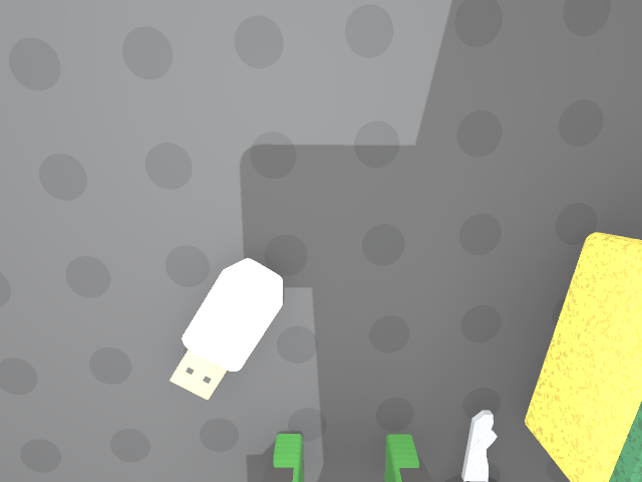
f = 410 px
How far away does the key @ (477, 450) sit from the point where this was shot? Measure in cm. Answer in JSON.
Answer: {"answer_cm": 12.6}
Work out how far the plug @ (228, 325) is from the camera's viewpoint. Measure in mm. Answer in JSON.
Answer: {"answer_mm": 107}
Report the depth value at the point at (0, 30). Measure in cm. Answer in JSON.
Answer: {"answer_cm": 9.6}
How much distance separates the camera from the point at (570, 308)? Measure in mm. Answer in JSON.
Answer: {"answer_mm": 113}
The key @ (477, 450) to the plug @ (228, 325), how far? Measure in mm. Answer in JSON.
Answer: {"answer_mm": 87}
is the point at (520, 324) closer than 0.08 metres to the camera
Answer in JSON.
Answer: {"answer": false}
